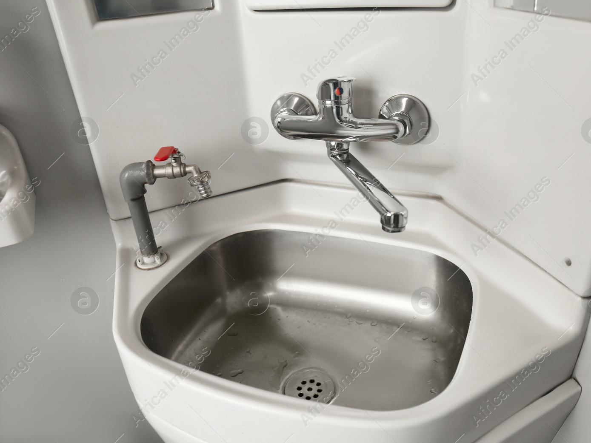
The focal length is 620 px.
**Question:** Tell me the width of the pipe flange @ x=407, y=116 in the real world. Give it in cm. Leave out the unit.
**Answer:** 6.1

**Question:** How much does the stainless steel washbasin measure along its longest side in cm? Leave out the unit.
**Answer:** 41.0

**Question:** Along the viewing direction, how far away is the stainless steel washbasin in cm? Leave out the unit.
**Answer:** 82.7

